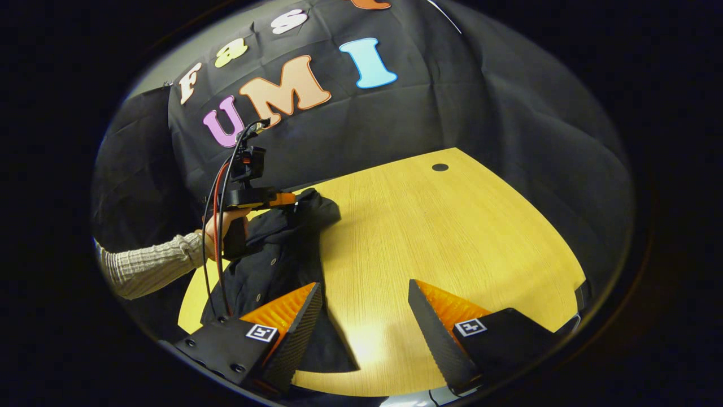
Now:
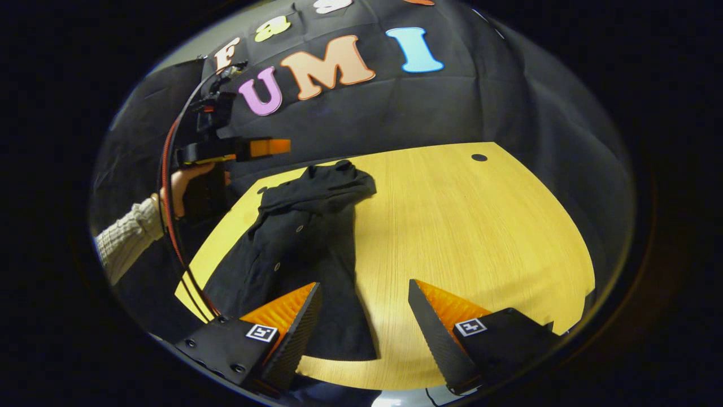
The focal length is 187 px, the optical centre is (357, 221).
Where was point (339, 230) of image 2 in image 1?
[308, 259]
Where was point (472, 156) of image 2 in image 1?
[433, 166]
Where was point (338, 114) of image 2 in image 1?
[300, 140]
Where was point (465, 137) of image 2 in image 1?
[425, 147]
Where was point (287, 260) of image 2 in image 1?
[266, 291]
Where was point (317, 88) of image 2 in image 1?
[277, 116]
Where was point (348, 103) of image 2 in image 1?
[308, 128]
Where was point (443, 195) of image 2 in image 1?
[403, 213]
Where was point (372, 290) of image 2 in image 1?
[343, 311]
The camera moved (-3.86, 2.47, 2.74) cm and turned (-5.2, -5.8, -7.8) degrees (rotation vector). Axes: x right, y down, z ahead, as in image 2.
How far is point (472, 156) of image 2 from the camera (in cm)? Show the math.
Same point in image 1: (433, 166)
Lens distortion: too large to triangulate
Estimated depth ≈ 51.0 cm
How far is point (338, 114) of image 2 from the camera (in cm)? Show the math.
Same point in image 1: (300, 140)
Lens distortion: too large to triangulate
Estimated depth ≈ 69.7 cm
